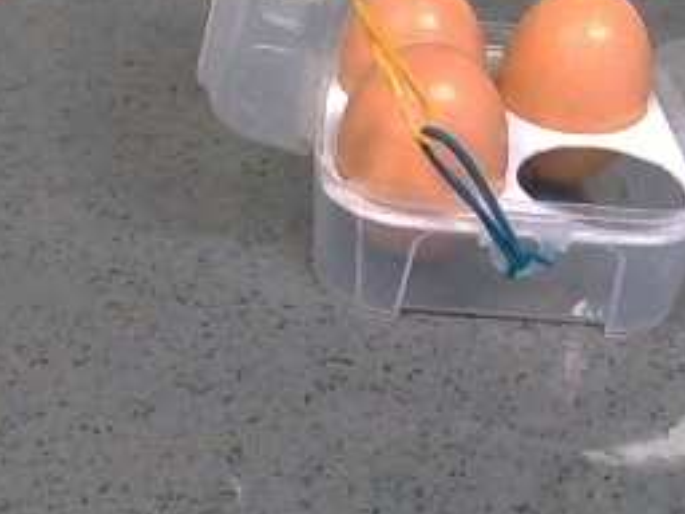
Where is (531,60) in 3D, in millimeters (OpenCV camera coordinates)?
(52, -55, 296)

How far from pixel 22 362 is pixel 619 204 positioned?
15.5cm

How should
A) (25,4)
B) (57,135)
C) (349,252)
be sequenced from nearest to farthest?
(349,252) → (57,135) → (25,4)

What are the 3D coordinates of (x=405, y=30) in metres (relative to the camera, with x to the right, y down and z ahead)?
(0.016, -0.060, 0.280)

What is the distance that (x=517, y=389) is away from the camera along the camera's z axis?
25.3 centimetres

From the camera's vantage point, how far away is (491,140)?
250 mm

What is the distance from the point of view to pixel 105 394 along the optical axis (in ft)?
0.782

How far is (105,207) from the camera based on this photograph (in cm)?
29.9

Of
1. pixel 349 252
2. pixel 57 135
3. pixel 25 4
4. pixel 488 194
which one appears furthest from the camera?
pixel 25 4

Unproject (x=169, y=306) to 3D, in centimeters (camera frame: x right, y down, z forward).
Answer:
(-4.3, 1.2, 26.6)

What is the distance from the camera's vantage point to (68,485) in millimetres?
217

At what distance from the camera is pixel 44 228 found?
0.945ft

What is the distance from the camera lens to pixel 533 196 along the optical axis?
10.86 inches

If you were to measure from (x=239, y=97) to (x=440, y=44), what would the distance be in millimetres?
61

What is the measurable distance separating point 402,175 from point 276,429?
0.065m

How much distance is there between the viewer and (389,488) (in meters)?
0.224

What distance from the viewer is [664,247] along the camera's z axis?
25.5 cm

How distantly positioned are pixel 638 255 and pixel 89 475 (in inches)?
5.28

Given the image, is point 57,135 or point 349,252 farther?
point 57,135

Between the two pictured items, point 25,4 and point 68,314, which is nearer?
point 68,314

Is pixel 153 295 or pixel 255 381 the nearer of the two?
pixel 255 381

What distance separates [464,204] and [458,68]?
0.109 feet

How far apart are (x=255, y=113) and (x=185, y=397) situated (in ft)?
0.226
